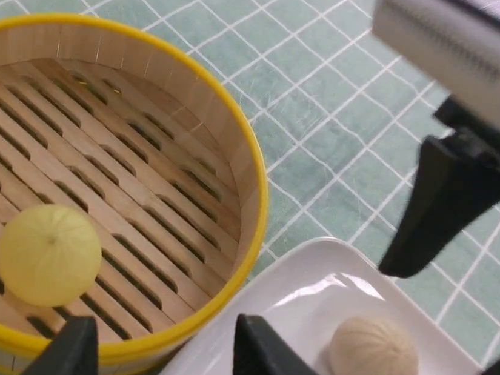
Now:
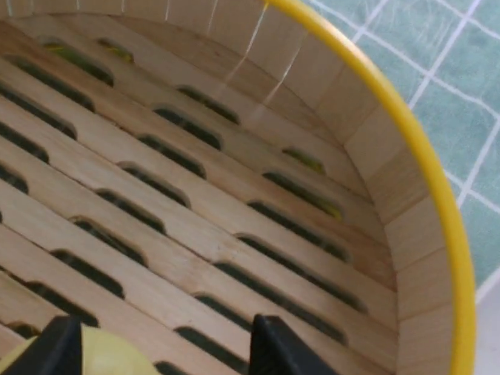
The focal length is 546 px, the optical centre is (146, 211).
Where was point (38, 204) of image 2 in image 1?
[51, 155]
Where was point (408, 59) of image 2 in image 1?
[288, 132]
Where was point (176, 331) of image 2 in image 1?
[112, 235]
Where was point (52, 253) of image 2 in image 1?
[53, 181]
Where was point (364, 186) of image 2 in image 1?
[233, 183]
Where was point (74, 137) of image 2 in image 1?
[78, 126]
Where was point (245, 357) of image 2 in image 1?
[147, 255]
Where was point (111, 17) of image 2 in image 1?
[112, 68]
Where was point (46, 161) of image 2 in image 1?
[60, 135]
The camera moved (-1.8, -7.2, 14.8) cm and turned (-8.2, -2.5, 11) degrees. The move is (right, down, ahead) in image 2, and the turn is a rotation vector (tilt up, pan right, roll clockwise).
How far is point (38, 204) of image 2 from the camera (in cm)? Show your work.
In image 1: (51, 155)
Lens distortion: small
With the camera's turn undone = (51, 155) rotated by (8.2, 2.5, -11) degrees = (57, 93)
Disparity in y = 93 - 204 = -111 px
Pixels from centre = 93 - 211 = -118 px
Depth = (focal length * move down - pixels from centre * move ahead) / disparity = (546 * (-7.2) - (-118) * 14.8) / (-111) = (-3931.2 - (-1746.4)) / (-111) = -2184.8 / (-111) = 19.7 cm
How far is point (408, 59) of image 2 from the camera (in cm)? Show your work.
In image 1: (288, 132)
Lens distortion: small
With the camera's turn undone = (288, 132) rotated by (8.2, 2.5, -11) degrees = (293, 19)
Disparity in x = 293 - 408 = -115 px
Pixels from centre = 293 - 146 = 147 px
Depth = (focal length * move right - pixels from centre * move ahead) / disparity = (546 * (-1.8) - 147 * 14.8) / (-115) = (-982.8 - 2175.6) / (-115) = -3158.4 / (-115) = 27.5 cm
